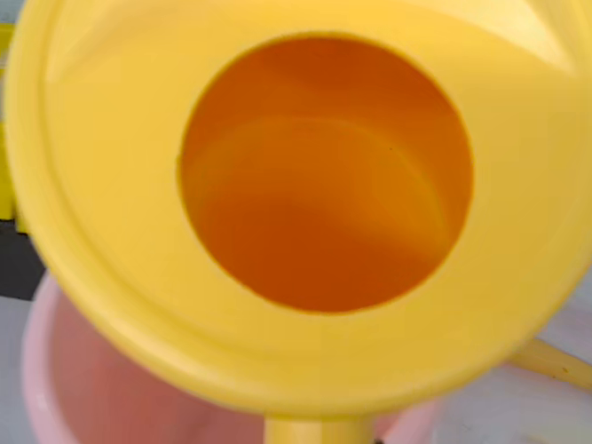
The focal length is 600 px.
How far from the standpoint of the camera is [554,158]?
0.082m

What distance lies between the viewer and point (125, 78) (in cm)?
8.4

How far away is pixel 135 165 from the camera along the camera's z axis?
83 mm

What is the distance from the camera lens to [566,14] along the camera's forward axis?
0.087 m

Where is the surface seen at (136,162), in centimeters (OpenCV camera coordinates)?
(-2.2, -0.8, 8.3)

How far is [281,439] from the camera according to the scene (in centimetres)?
8.5

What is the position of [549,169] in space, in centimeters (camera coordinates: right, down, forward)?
(3.5, -0.7, 8.1)

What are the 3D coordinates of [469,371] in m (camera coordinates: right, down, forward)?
(0.021, 0.017, 0.075)

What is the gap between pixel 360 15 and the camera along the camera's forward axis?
8.7cm

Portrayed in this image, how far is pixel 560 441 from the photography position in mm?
454

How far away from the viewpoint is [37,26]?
8.4 centimetres

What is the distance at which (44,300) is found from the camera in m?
0.315
